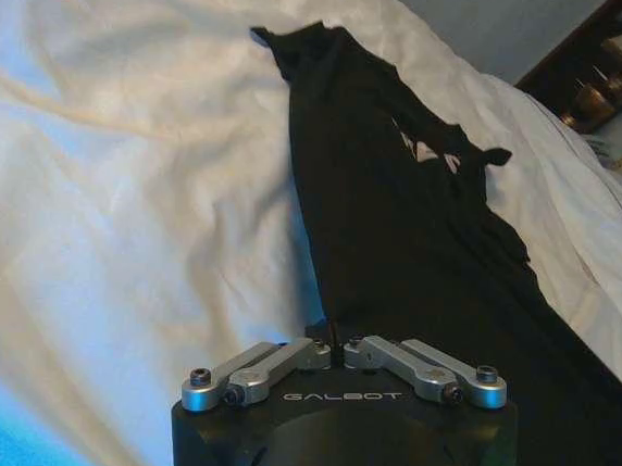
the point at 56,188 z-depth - 10.1 in
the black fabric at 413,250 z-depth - 17.9 in
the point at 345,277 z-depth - 13.7 in
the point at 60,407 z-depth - 8.0 in
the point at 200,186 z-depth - 12.5 in
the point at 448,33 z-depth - 132.4 in
